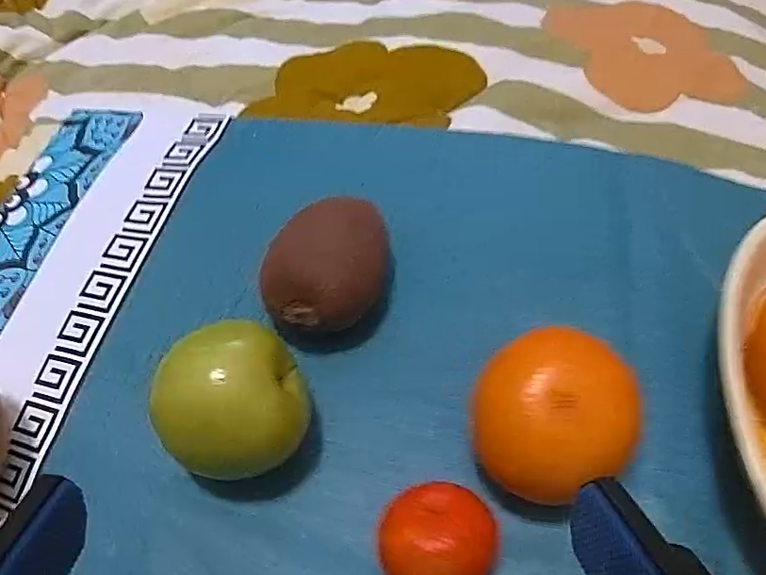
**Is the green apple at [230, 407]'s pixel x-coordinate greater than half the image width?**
no

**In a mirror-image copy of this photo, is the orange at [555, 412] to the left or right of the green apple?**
left

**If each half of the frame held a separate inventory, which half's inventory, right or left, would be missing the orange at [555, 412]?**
left

